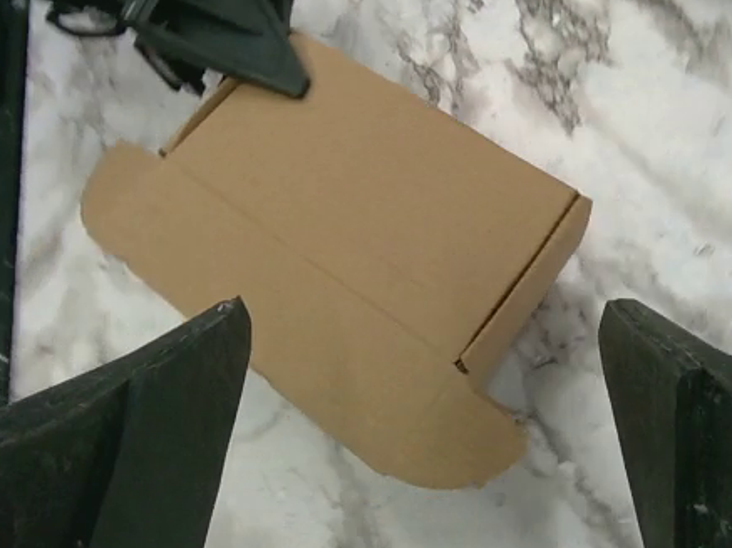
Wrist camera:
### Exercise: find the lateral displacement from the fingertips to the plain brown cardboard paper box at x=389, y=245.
left by 1.9 cm

